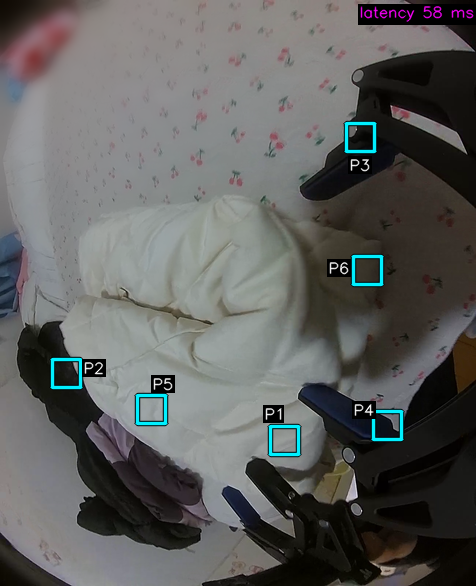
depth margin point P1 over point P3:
63 mm
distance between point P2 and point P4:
787 mm
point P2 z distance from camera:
527 mm
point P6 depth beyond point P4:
68 mm
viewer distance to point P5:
159 mm
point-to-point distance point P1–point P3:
167 mm
